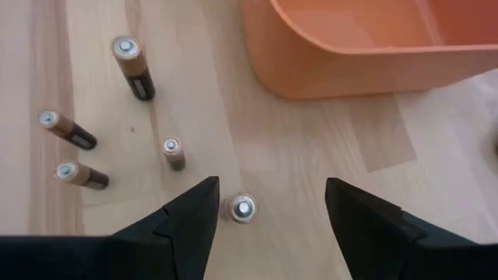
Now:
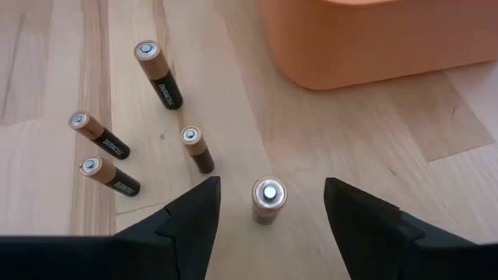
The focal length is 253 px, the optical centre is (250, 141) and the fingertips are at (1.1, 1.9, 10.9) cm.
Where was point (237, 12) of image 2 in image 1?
out of view
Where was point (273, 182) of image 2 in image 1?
[246, 199]
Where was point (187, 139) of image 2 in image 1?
[168, 149]
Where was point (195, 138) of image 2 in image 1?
[176, 149]
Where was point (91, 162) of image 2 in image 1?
[67, 168]
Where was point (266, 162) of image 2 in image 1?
[235, 162]
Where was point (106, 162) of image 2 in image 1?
[81, 165]
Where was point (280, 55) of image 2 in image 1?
[259, 64]
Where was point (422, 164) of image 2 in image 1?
[364, 174]
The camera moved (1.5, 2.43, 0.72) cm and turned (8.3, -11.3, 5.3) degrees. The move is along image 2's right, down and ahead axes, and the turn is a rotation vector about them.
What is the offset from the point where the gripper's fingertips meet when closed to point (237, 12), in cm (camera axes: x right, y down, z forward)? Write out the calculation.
In image 1: out of view, so can't triangulate
Estimated depth ≈ 20.6 cm
Right of the camera ≈ -1.0 cm
Down from the camera ≈ -10.7 cm
Offset = (right, down, depth) − fingertips = (-1.0, -10.7, 20.6) − (1.1, 1.9, 10.9) = (-2.1, -12.6, 9.7) cm
Between the fingers? no
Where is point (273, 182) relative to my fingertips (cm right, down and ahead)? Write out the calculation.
In image 1: (246, 199)
Lens distortion: small
Corrected for the turn = (246, 199) rotated by (-8.3, 11.3, -5.3) degrees = (305, 239)
Disparity in y = 239 − 182 = 57 px
Pixels from centre = 239 − 141 = 98 px
Depth = (focal length × move down − pixels from centre × move ahead) ÷ disparity = (253 × 2.43 − 98 × 0.72) ÷ 57 = (614.79 − 70.56) ÷ 57 = 544.23 ÷ 57 = 9.5 cm
Right of the camera = (x − centre x) × depth ÷ focal length = (273 − 250) × 9.5 ÷ 253 = 0.9 cm
Down from the camera = (y − centre y) × depth ÷ focal length = (182 − 141) × 9.5 ÷ 253 = 1.5 cm
Offset = (right, down, depth) − fingertips = (0.9, 1.5, 9.5) − (1.1, 1.9, 10.9) = (-0.2, -0.4, -1.4) cm
Between the fingers? yes
